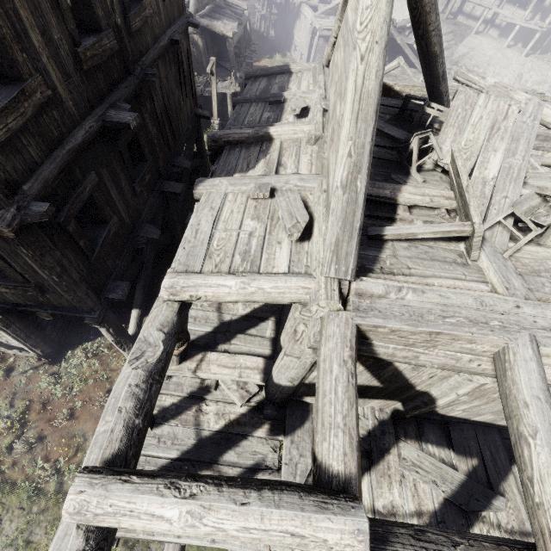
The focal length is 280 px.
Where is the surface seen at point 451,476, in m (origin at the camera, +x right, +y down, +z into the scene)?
(3.12, 3.56, 4.88)

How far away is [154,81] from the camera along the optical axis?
24.0 feet

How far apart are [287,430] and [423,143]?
19.6 feet

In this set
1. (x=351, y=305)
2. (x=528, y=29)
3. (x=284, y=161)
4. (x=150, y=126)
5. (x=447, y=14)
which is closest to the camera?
(x=351, y=305)

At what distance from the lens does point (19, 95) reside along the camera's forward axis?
3691 millimetres

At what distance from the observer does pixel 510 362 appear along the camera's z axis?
127 inches

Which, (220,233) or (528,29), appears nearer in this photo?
(220,233)

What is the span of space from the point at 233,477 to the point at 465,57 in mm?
48187

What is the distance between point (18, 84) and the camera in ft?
12.3

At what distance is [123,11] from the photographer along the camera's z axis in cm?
578

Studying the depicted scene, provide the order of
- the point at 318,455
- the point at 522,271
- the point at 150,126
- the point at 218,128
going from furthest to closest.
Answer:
the point at 218,128 → the point at 150,126 → the point at 522,271 → the point at 318,455

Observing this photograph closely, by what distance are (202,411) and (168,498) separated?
3273mm

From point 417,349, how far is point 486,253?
6.40 feet

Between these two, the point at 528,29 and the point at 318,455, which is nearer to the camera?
the point at 318,455

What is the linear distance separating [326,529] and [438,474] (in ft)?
13.6

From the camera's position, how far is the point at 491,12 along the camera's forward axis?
3359cm

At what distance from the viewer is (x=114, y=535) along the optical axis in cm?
267

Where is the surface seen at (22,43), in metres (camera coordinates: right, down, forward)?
(-3.43, -3.15, 3.74)

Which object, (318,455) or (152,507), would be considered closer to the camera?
(152,507)

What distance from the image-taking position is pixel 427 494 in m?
4.74

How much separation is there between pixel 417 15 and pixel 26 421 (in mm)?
12494

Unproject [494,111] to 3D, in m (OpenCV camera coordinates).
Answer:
(4.06, -3.04, 5.11)

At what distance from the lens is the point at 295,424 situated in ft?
17.0
